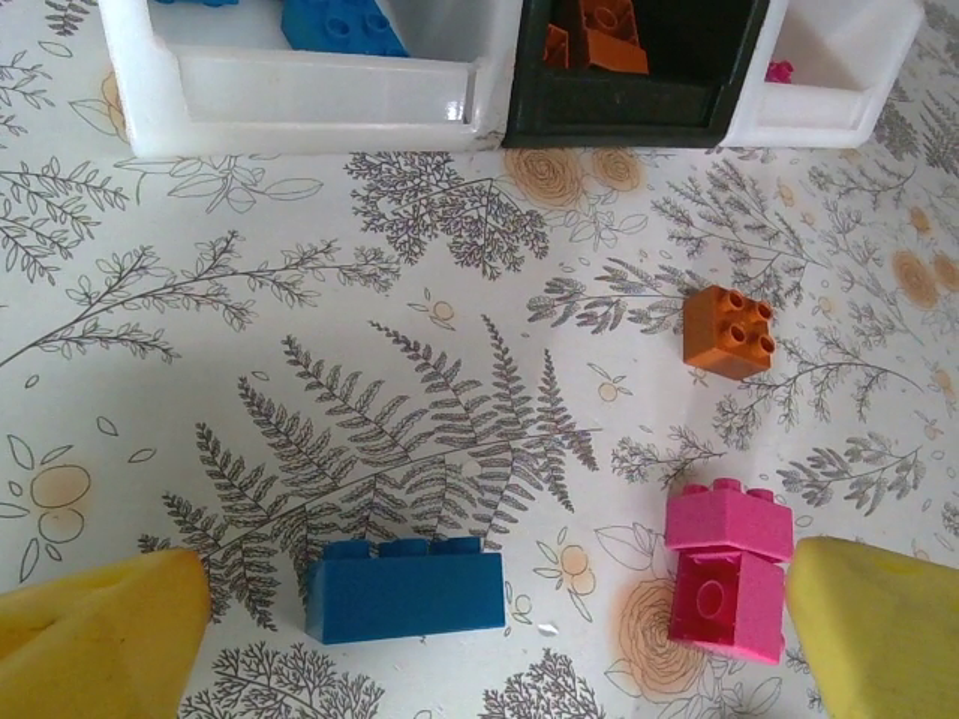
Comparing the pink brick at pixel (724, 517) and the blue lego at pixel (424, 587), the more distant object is the pink brick.
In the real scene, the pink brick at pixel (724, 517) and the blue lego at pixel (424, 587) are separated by 11cm, point to point.
